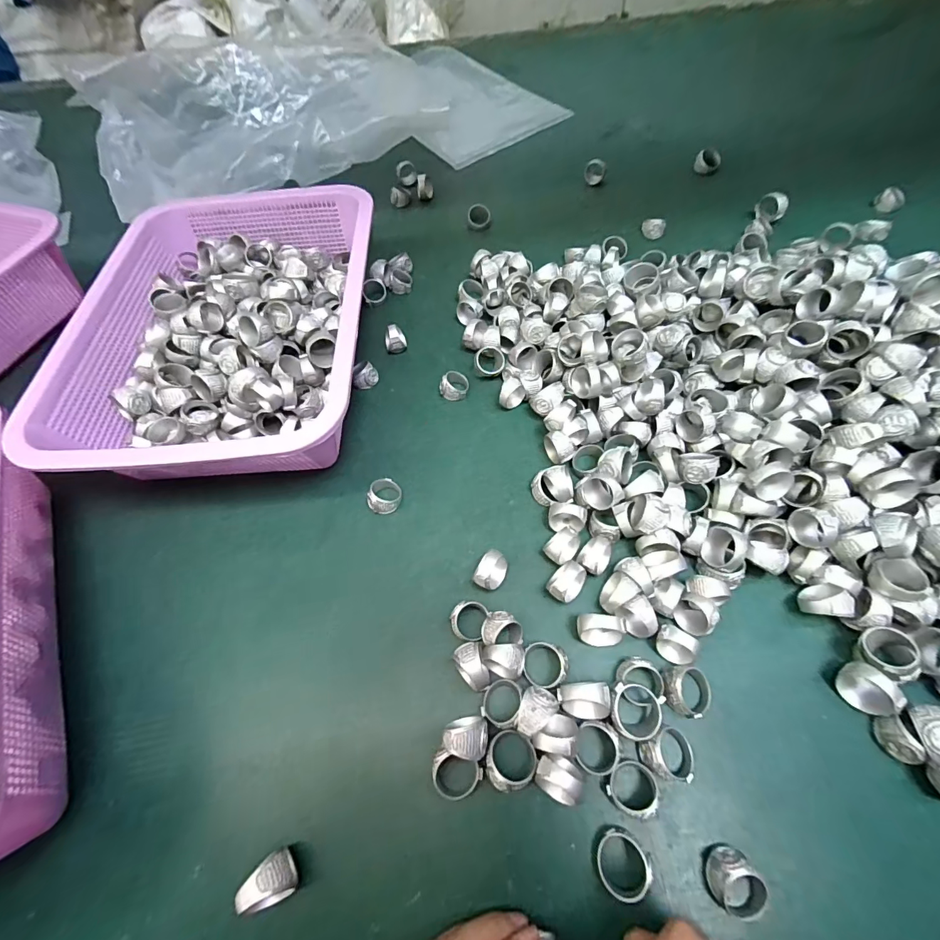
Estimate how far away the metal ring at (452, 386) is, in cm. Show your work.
Edge pixels: (453, 370), (453, 401)
Real span ≈ 2.7 cm
Apparent span = 401 - 370 = 31 px
Focal length ≈ 430 px
Distance = focal length * real span / apparent span = 430 * 2.7 / 31 = 37.5 cm
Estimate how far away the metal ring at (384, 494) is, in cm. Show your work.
Edge pixels: (384, 478), (384, 515)
Real span ≈ 2.8 cm
Apparent span = 515 - 478 = 37 px
Distance = focal length * real span / apparent span = 430 * 2.8 / 37 = 32.5 cm
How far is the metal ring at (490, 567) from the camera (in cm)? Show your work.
Edge pixels: (501, 553), (481, 589)
Real span ≈ 2.7 cm
Apparent span = sqrt((501 - 481)^2 + (589 - 553)^2) = 41 px
Distance = focal length * real span / apparent span = 430 * 2.7 / 41 = 28.3 cm
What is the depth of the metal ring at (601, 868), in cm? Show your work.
Edge pixels: (622, 828), (622, 903)
Real span ≈ 3.6 cm
Apparent span = 903 - 828 = 75 px
Distance = focal length * real span / apparent span = 430 * 3.6 / 75 = 20.6 cm
